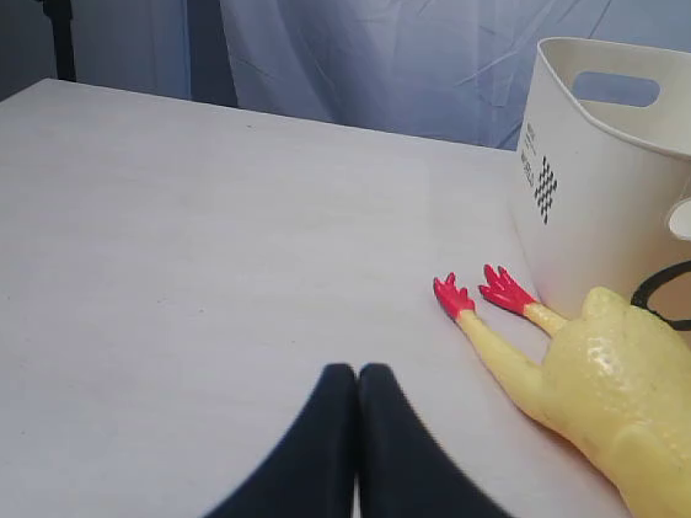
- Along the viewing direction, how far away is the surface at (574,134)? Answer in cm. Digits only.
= 39.0
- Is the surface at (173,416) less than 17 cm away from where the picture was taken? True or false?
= false
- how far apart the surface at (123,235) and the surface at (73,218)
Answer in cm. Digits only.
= 4.8
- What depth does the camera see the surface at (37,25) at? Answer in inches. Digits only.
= 42.7
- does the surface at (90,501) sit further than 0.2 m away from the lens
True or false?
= true
